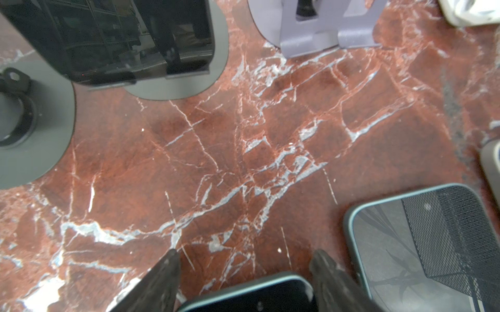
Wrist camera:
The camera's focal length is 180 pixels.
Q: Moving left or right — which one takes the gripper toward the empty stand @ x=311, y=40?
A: right
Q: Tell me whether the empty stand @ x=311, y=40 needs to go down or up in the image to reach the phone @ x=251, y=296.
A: down
